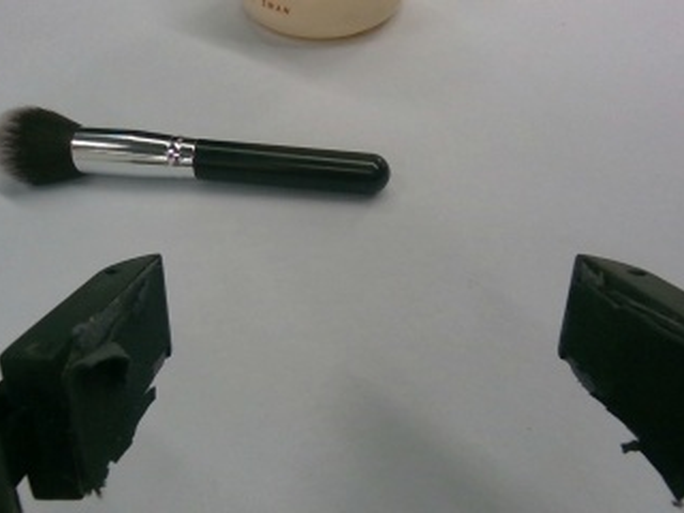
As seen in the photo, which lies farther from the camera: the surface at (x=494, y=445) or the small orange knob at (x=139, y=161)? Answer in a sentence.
I'd need a view that shows the small orange knob, and this one doesn't.
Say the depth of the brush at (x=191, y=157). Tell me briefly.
Looks like 7.3 in.
